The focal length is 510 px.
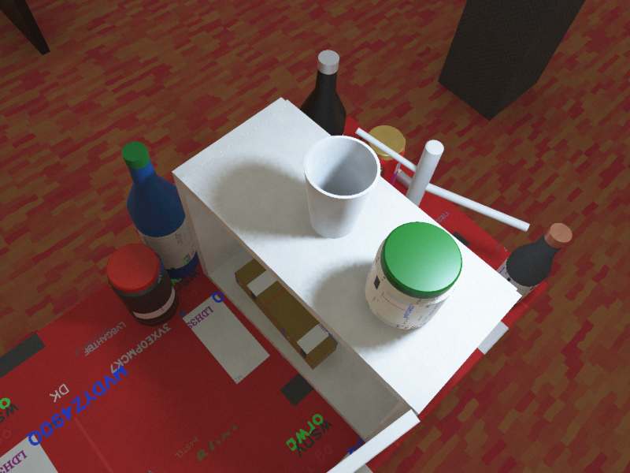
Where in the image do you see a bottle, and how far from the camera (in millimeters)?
(534,259), 738 millimeters

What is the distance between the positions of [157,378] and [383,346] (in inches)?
16.60

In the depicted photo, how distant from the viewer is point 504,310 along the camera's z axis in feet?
1.840

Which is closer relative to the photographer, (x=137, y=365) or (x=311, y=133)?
(x=311, y=133)

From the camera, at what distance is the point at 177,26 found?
218.3 centimetres

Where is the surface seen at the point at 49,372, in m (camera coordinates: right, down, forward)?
(-0.408, 0.208, 0.789)

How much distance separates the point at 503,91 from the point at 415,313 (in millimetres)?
1637

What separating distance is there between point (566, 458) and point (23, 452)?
4.497 ft

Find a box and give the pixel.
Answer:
[286,314]

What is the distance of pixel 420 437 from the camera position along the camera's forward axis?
4.765 feet

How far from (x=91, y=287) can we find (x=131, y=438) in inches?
38.00

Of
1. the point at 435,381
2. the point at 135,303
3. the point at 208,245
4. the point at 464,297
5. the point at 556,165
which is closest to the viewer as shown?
the point at 435,381

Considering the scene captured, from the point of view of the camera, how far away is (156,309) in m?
0.775

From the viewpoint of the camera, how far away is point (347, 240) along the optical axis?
1.939 ft

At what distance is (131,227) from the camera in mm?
1714

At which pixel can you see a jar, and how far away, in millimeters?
[142, 284], 704 millimeters

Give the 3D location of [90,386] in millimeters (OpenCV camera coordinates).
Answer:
(-341, 228, 783)

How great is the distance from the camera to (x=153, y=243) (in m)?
0.763

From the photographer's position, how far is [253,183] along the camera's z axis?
0.621 m

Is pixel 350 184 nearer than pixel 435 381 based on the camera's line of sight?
No
